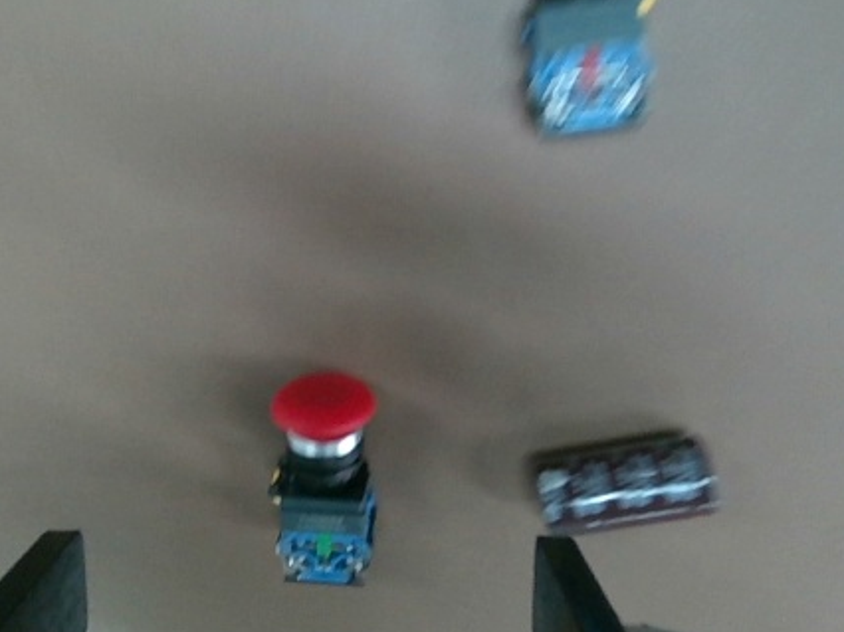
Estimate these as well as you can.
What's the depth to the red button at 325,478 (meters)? ~0.28 m
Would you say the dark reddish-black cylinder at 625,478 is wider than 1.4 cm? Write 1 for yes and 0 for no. 1
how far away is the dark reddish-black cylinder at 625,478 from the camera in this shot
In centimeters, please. ~28 cm
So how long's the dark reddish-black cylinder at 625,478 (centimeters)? ~6 cm
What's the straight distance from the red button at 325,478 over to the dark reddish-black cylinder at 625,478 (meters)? ~0.11 m
